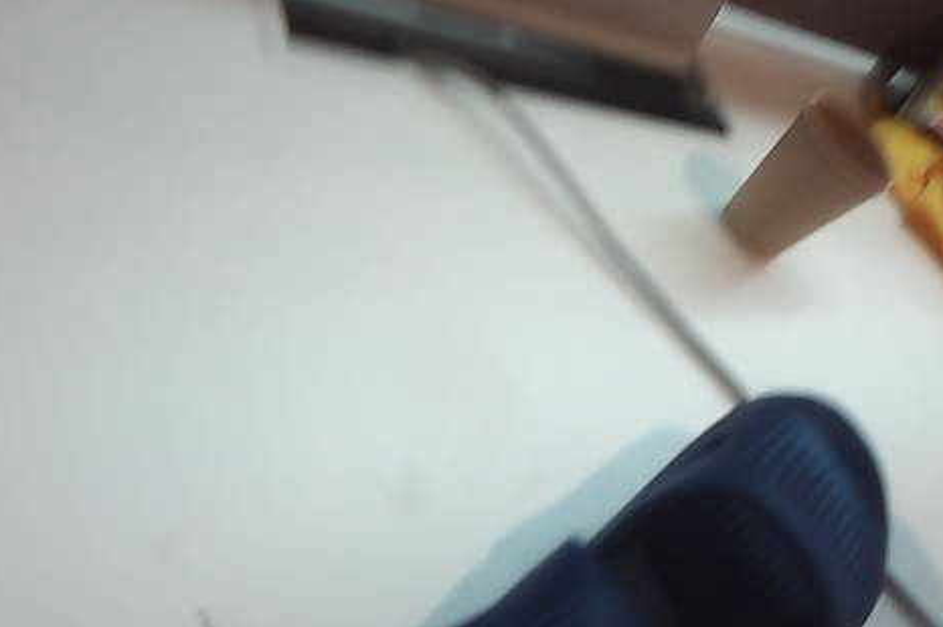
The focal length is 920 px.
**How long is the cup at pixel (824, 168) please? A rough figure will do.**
Looks like 11 cm.

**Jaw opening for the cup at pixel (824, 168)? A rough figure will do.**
About 6 cm.

